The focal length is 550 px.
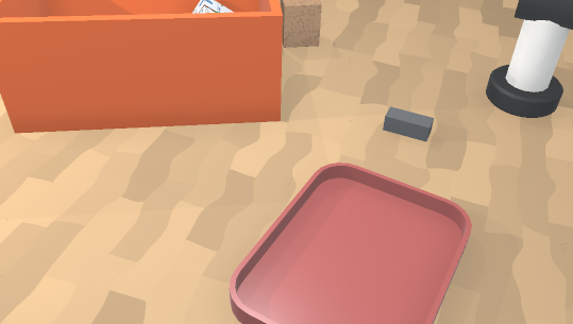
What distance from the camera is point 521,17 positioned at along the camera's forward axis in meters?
0.787

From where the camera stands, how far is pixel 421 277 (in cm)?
60.7

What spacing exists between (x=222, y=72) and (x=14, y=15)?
30.4cm

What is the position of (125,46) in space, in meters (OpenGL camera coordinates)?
(-0.209, 0.151, -0.723)

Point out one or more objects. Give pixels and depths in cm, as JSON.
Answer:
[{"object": "block", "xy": [408, 123], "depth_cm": 79.2}, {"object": "box", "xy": [301, 19], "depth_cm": 97.0}, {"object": "tray", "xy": [353, 274], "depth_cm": 60.8}]

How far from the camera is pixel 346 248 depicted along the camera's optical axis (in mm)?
637

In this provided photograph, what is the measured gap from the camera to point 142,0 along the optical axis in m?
0.939

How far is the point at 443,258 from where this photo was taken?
0.628 meters

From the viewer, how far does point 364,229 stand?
0.659 meters

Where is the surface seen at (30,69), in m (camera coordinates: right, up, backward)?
(-0.337, 0.121, -0.730)

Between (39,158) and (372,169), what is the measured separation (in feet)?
1.475

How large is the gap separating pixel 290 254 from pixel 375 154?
221mm

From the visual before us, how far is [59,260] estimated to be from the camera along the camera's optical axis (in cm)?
61.8

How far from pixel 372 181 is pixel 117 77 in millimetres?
369

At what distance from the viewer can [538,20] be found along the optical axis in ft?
2.553
